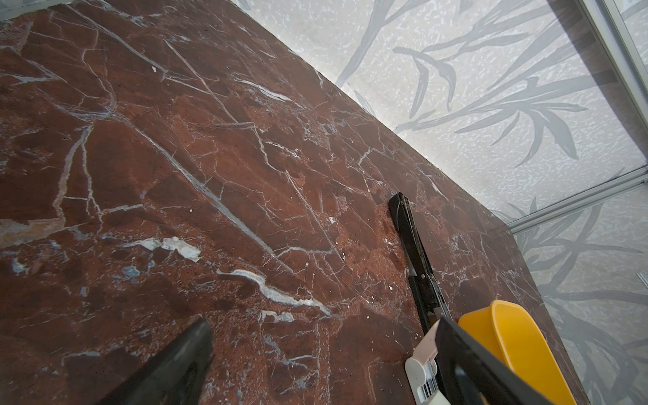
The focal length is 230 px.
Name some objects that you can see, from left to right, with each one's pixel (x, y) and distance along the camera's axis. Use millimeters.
white plastic device: [421, 368]; 256 mm
yellow plastic container: [505, 329]; 412 mm

